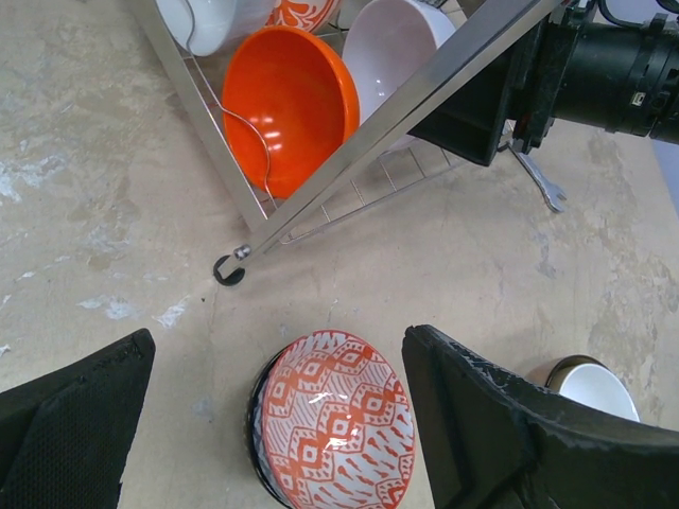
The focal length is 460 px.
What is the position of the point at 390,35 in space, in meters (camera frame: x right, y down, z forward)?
(0.037, -0.161, 0.338)

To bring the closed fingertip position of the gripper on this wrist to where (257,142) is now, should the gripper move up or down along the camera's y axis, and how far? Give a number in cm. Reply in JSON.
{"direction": "up", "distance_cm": 11.0}

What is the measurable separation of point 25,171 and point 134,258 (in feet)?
0.30

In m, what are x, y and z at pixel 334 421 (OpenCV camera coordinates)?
(-0.004, 0.119, 0.325)

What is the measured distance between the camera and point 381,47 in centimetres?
34.9

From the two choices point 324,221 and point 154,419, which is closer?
point 154,419

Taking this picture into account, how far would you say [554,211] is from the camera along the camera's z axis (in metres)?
0.58

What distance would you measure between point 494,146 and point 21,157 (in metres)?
0.32

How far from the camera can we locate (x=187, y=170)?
35.7 cm

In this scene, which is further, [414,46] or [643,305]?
[643,305]

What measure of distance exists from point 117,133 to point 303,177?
14.8cm

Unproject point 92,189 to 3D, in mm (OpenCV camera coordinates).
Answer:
(-178, -47, 316)

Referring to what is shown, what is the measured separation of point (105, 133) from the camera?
1.087 feet

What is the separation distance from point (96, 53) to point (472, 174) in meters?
0.39

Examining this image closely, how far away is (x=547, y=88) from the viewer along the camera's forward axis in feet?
0.89

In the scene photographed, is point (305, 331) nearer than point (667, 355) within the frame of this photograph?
Yes

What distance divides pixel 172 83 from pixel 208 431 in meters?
0.28

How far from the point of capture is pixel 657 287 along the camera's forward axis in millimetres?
654

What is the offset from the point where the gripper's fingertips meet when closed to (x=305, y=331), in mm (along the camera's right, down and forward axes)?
(-11, 36, 223)

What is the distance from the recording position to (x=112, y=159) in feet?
1.08

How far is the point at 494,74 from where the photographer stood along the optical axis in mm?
273

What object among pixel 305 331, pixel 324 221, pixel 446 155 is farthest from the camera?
pixel 446 155

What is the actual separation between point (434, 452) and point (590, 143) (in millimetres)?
667

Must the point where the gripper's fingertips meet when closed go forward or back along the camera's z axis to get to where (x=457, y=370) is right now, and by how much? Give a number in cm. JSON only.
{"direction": "back", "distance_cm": 3.5}

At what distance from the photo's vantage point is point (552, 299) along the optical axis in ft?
1.75

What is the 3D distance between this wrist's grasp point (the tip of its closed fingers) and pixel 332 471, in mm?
197

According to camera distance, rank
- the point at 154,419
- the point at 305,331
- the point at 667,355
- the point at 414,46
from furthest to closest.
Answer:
1. the point at 667,355
2. the point at 305,331
3. the point at 414,46
4. the point at 154,419
